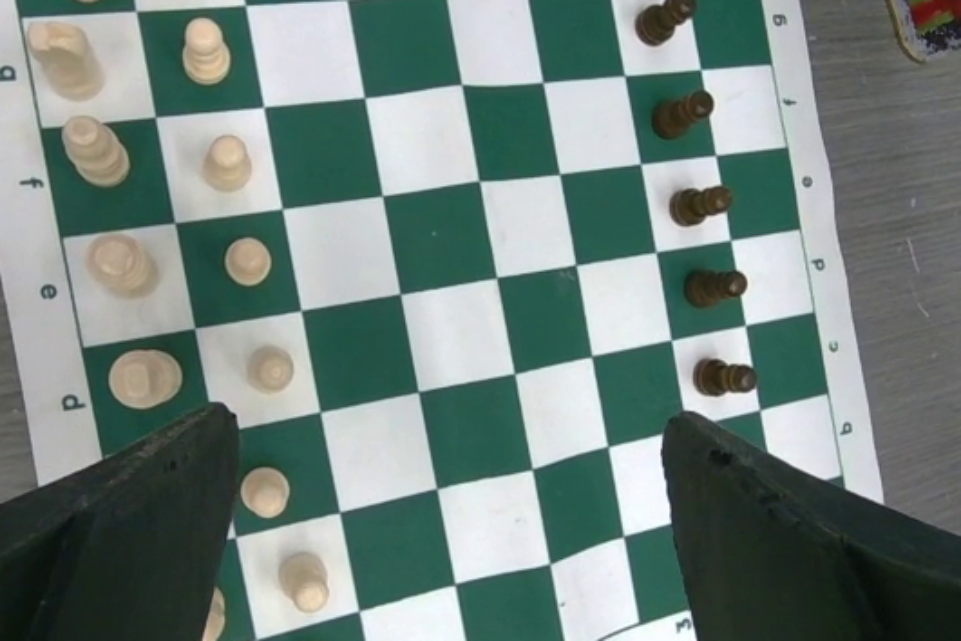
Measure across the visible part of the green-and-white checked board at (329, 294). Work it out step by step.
Physical size ≈ 33.2 cm
Edge pixels: (18, 352), (831, 201)
Size in the image = √((831 - 18)² + (352 - 201)²) = 827 px
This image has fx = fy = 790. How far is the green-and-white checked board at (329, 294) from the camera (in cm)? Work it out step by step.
Distance = focal length · physical size / size in the image = 790 · 33.2 / 827 = 31.7 cm
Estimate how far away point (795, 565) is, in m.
0.090
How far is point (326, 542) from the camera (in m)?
0.282
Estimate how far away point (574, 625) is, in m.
0.306
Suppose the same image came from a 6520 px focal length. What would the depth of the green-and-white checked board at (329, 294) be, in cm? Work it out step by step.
Distance = focal length · physical size / size in the image = 6520 · 33.2 / 827 = 261.7 cm
